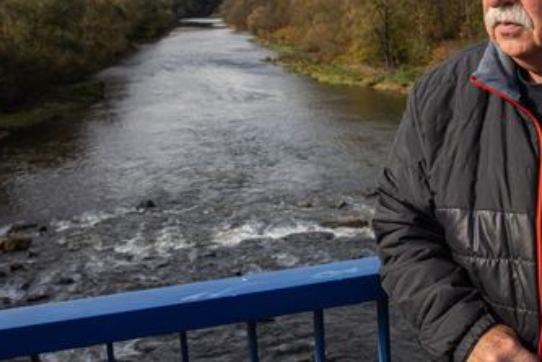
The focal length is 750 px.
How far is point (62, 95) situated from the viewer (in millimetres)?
33728

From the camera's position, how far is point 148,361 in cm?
959

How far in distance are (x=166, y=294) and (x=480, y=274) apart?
2.11ft

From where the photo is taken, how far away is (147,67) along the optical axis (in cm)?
4869

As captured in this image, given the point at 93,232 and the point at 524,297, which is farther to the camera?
the point at 93,232

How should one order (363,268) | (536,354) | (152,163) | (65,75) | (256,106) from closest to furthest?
(536,354) < (363,268) < (152,163) < (256,106) < (65,75)

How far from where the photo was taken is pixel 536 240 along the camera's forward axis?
1.38 meters

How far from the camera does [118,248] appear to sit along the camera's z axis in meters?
14.1

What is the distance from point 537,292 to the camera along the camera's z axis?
140 cm

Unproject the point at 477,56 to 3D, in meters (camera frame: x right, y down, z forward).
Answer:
(0.45, -0.27, 1.59)

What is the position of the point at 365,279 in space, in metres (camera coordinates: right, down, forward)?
(0.21, 0.22, 1.65)

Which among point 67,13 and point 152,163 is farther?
point 67,13

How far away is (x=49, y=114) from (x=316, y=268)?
29.1 metres

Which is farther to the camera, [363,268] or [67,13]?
[67,13]

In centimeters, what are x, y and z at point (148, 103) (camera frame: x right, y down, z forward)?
(-500, -322, 3172)

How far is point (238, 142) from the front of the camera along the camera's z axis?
23.0 m

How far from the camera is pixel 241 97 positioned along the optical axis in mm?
32851

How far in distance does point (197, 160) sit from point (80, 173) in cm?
304

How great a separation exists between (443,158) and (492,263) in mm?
238

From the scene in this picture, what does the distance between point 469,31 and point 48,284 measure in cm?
2969

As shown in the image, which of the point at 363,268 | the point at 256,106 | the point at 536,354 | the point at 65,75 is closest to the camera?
the point at 536,354

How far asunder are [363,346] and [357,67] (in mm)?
31391

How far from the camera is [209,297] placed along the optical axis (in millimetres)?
1564
